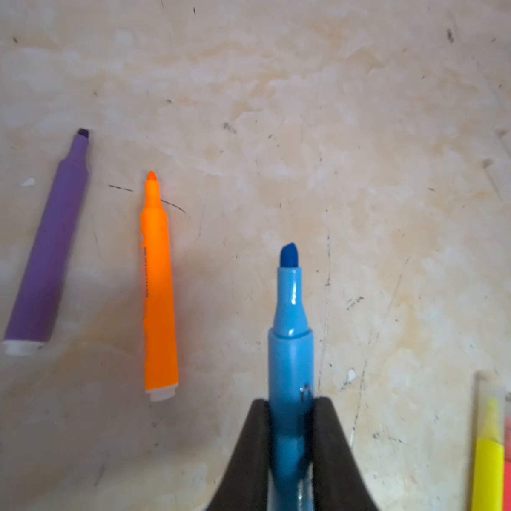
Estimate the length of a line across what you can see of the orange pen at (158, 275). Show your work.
Real span ≈ 11.9 cm
Endpoints: (156, 177), (162, 399)
Span in pixels = √((162 − 156)² + (399 − 177)²) = 222 px
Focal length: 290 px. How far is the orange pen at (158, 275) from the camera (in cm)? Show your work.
Distance from the camera = focal length × real span ÷ span in pixels = 290 × 11.9 ÷ 222 = 15.5 cm
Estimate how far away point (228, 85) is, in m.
0.228
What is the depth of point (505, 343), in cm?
22.7
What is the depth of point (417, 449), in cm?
18.2
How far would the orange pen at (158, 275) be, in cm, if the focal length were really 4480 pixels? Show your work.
Distance from the camera = focal length × real span ÷ span in pixels = 4480 × 11.9 ÷ 222 = 240.1 cm
